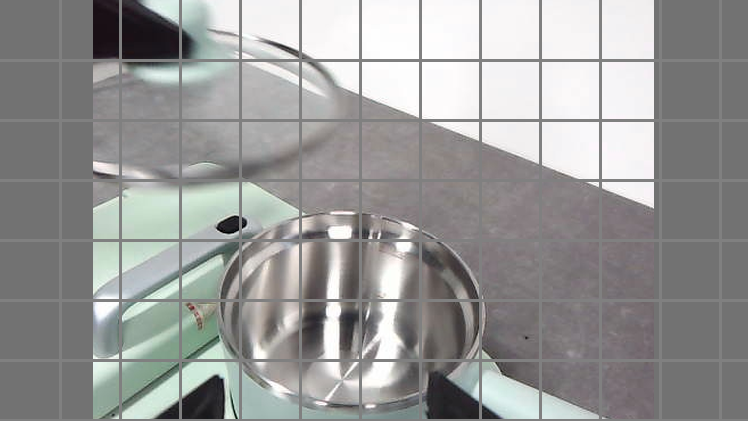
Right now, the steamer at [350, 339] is 9.7 inches from the gripper tips.
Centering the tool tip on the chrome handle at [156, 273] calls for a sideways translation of 4.3 inches left.
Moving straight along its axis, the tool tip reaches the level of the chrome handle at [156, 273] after 8.1 inches.
